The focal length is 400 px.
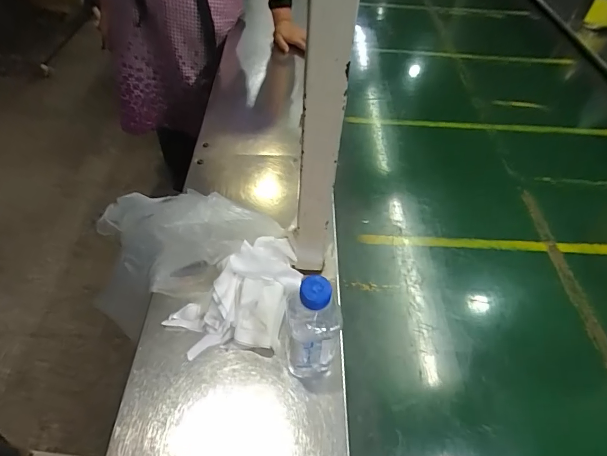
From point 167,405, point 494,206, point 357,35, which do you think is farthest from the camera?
point 357,35

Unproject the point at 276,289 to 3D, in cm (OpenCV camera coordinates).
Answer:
(-3.6, 8.2, 52.9)

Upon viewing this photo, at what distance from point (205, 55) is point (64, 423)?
1.060 metres

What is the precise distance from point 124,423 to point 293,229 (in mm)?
312

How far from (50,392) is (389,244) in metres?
1.051

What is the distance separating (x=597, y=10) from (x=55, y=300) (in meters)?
1.904

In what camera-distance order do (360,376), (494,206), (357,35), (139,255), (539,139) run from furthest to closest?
1. (357,35)
2. (539,139)
3. (494,206)
4. (139,255)
5. (360,376)

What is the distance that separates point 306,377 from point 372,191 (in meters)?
0.390

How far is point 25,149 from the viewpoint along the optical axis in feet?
5.909

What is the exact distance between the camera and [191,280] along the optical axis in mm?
557

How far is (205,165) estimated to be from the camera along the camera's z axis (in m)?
0.773

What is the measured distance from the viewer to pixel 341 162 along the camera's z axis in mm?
798

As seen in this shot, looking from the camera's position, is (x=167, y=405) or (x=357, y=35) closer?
(x=167, y=405)

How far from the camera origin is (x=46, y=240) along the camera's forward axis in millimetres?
1445

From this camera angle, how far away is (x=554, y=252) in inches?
26.32

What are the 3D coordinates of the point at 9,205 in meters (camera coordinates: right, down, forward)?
(-1.122, -0.086, 1.515)

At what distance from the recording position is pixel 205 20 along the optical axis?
0.994 meters

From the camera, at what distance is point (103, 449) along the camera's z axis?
105.0cm

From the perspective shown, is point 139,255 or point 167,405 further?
point 139,255

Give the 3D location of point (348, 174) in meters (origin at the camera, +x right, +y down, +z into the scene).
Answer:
(0.090, -0.106, 0.786)

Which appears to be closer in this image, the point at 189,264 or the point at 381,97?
the point at 189,264

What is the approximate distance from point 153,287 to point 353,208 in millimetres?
360

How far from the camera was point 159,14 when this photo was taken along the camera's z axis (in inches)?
38.60
